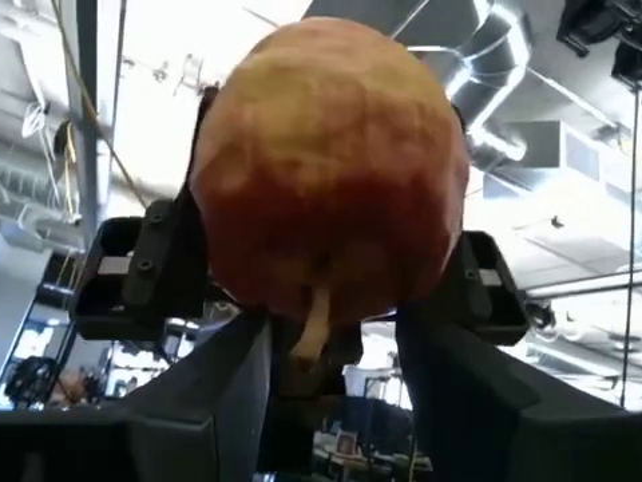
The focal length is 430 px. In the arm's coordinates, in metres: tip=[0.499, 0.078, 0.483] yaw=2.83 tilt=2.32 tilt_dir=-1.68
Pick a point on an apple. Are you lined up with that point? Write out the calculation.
Apple: at (328, 181)
Spot straight below the gripper: (340, 316)
Error right in the picture ≈ -0.009 m
Error up in the picture ≈ -0.032 m (measured parallel to the ground, though from here the point appears above the landing spot)
Picture right, in the arm's axes = (cos(yaw), sin(yaw)) = (cos(2.83), sin(2.83)) = (-0.952, 0.307)
Picture up, in the arm's axes = (-sin(yaw), cos(yaw)) = (-0.307, -0.952)
Move = error right × picture right + error up × picture up = -0.009 × (-0.952, 0.307) + (-0.032) × (-0.307, -0.952) = (0.018, 0.028) m
New position = tip + move = (0.499, 0.078) + (0.018, 0.028) = (0.517, 0.106) m
Distance to move = √(0.018² + 0.028²) = 0.033 m
Lined up (within 0.02 m)? 0.033 ≥ 0.02, so no
